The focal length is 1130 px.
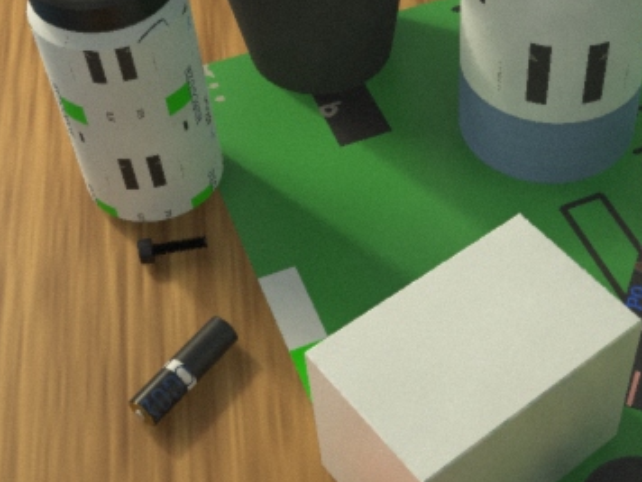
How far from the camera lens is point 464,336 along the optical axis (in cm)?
38.3

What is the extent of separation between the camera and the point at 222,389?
47.3 centimetres

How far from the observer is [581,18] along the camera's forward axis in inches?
17.85

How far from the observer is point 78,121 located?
486mm

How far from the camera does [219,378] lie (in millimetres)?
477

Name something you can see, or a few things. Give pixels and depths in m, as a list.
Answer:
- box (473,390): 0.369 m
- jar (125,65): 0.456 m

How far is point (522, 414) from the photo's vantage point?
1.196 feet

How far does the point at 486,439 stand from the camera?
1.177ft

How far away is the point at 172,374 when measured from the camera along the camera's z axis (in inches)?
18.22
